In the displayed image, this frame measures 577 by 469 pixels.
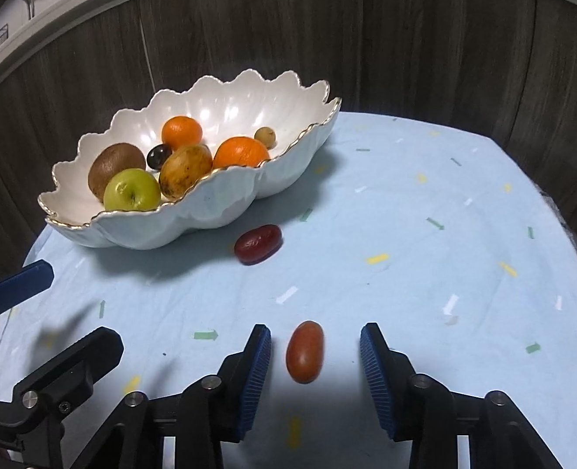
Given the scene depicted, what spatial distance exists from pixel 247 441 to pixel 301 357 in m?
0.049

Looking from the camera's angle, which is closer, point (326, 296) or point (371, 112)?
point (326, 296)

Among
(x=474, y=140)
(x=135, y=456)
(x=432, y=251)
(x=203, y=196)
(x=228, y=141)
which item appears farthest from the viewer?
(x=474, y=140)

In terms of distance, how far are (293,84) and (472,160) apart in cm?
21.5

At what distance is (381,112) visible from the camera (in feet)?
1.741

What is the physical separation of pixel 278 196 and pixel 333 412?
16.2 cm

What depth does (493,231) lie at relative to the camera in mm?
166

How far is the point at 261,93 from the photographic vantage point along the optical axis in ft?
0.960

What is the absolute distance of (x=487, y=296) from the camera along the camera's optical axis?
0.129 meters

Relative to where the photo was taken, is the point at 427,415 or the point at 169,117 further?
the point at 169,117

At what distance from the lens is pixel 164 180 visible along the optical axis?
0.174 m

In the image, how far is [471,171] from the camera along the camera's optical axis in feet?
0.734

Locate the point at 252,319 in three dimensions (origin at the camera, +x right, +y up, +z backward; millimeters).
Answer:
(-21, -46, -142)

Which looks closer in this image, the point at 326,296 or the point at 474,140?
the point at 326,296

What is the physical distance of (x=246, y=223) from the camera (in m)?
0.198

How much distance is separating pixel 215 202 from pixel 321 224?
0.265 feet

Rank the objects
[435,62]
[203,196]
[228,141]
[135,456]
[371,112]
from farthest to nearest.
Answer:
[371,112]
[435,62]
[228,141]
[203,196]
[135,456]

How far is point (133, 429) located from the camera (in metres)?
0.051

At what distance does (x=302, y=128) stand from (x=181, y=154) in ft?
0.398

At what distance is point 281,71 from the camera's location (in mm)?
476

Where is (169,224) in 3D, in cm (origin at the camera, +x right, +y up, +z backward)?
(-6.7, 0.7, -14.1)

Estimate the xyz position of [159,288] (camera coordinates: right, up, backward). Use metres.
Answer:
(-0.087, -0.034, -0.163)

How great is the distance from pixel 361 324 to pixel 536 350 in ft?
0.369
